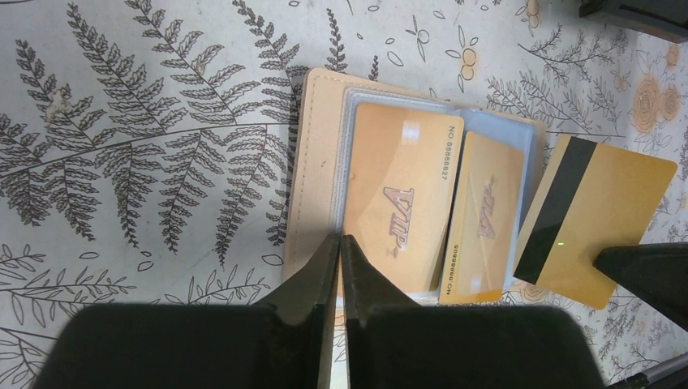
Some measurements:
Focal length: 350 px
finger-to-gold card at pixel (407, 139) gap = 2.1 inches
